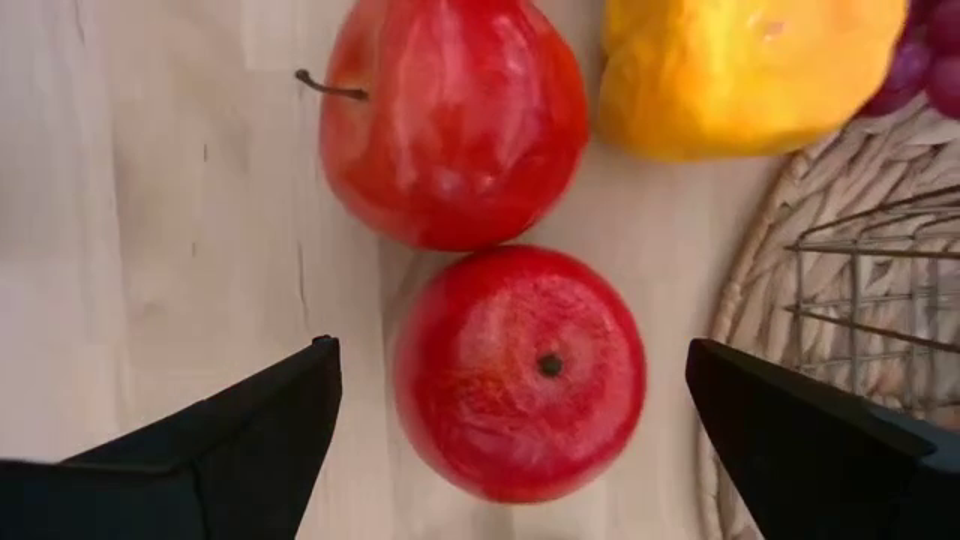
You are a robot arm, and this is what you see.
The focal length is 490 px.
If the red apple were moved to the other side of the yellow pepper at x=750, y=68, which way would it travel in the picture, right or left? right
If the camera image is displayed rotated a half-turn, which side, right or left, would the red apple be on relative to the yellow pepper at x=750, y=68? right
Scanning the photo from top to bottom, which of the red apple or the yellow pepper at x=750, y=68 would you reach first? the yellow pepper
